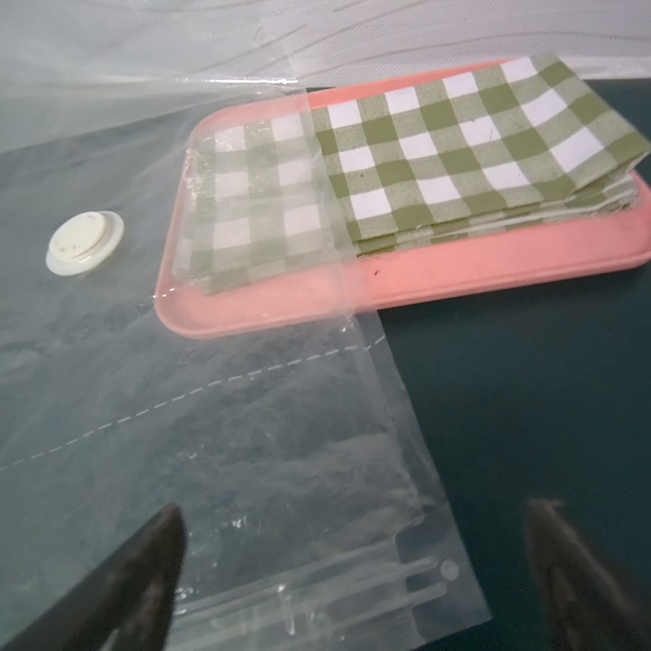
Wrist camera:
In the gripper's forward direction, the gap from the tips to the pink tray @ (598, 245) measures 17 cm.
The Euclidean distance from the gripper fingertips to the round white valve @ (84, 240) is 28 cm.
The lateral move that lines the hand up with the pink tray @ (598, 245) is 16 cm to the right.
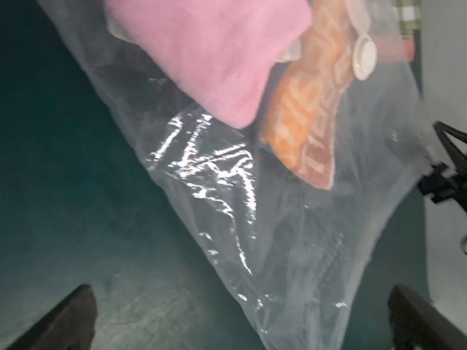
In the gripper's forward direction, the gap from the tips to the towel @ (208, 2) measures 11 cm.
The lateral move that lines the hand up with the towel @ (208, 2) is 2 cm to the left.
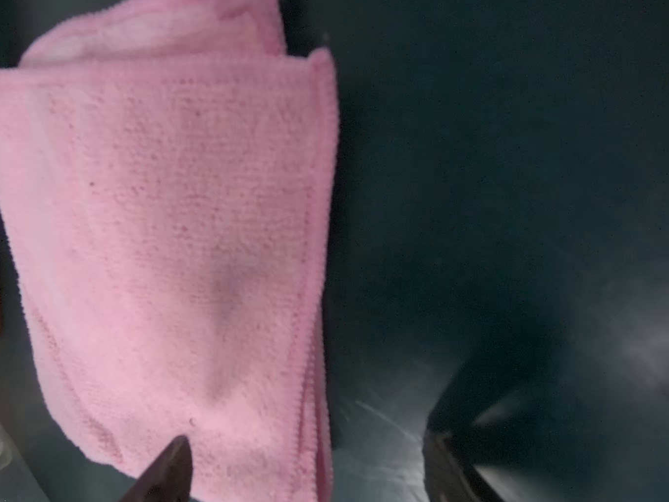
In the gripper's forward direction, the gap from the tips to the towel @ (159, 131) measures 3 cm.
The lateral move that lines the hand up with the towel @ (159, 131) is 4 cm to the left.
